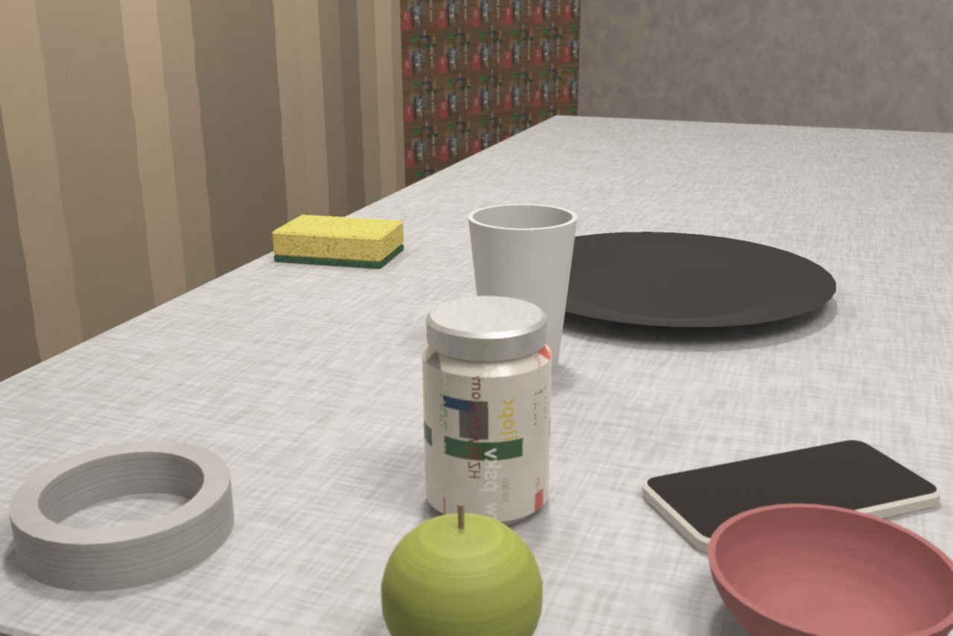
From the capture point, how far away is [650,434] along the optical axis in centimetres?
59.3

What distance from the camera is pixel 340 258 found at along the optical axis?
0.923 meters

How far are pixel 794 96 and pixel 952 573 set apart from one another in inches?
161.26

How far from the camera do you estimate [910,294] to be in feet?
2.751

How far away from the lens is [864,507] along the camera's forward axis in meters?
0.496

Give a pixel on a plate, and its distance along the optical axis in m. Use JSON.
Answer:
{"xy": [691, 280], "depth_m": 0.866}

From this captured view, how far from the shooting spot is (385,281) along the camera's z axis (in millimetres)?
881

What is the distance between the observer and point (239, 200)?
1464 mm

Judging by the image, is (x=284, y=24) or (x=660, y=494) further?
(x=284, y=24)

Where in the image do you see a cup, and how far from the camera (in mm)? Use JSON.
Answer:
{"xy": [526, 258], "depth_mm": 634}

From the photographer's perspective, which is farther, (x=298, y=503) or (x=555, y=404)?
(x=555, y=404)

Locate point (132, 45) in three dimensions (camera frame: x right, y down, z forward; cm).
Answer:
(-41.3, -32.6, 121.5)

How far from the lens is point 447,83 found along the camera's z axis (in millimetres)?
4554

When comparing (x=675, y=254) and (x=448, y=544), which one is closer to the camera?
(x=448, y=544)

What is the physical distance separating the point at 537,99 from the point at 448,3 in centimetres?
71.8

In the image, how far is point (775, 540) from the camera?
0.448 metres

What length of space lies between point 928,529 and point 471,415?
0.230m

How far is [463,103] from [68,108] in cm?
361.3

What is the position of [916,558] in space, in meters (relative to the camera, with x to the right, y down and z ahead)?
(0.184, 0.101, 0.423)
